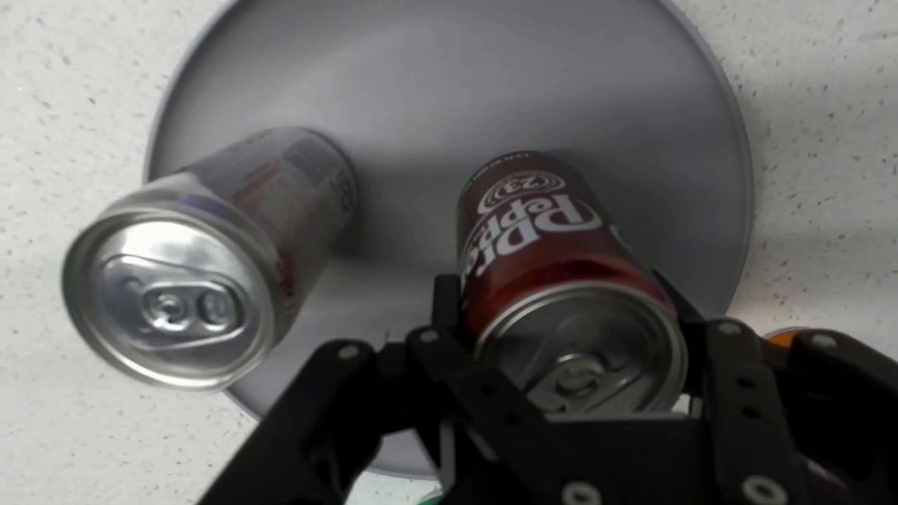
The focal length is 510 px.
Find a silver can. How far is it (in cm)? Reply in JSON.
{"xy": [194, 265], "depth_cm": 12.7}
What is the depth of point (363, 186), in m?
0.228
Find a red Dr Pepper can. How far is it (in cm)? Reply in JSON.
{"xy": [569, 316], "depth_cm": 12.6}
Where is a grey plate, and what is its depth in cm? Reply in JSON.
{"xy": [438, 83], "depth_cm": 21.1}
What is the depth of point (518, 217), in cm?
15.4
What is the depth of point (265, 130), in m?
0.202
